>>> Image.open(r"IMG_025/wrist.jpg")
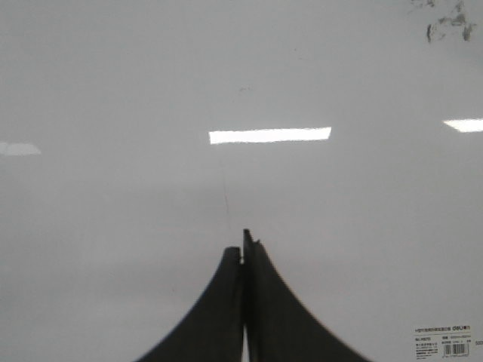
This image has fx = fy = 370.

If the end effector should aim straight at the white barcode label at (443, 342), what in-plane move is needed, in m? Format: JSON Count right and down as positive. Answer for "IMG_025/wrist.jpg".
{"right_m": 0.157, "down_m": 0.158}
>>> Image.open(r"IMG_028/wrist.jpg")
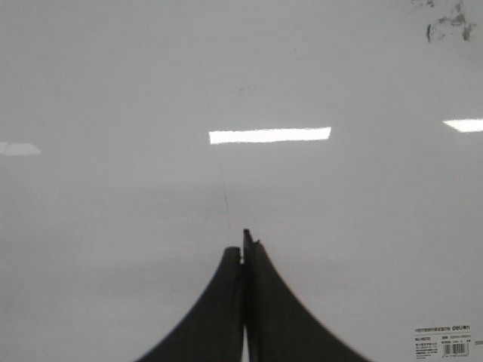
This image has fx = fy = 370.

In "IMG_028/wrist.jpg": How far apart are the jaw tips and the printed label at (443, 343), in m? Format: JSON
{"value_m": 0.260}
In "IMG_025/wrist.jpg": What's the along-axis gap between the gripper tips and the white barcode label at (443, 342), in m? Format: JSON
{"value_m": 0.133}
